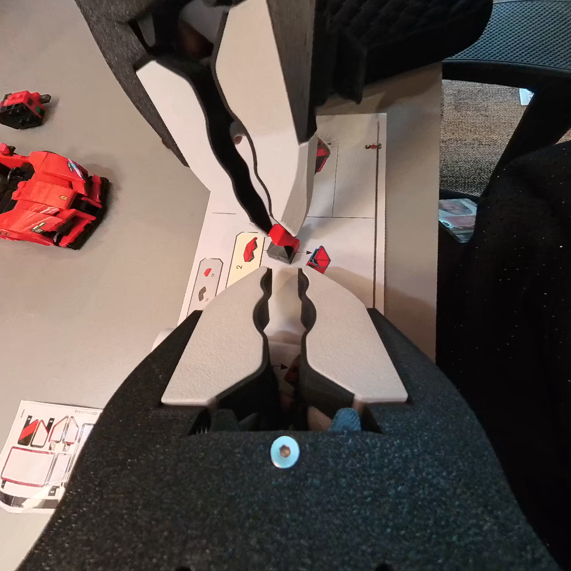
What distance is there between the sticker sheet located at [40, 454] and the black brick located at [279, 254], in millimeters?
Answer:
Estimated: 186 mm.
If I'm looking through this camera, how far away is the booklet page located at [349, 241], in millimeters?
Answer:
Looks like 156 mm.
What's the camera depth reading for the black brick located at [279, 254], in millimeters?
Answer:
Estimated at 151 mm.
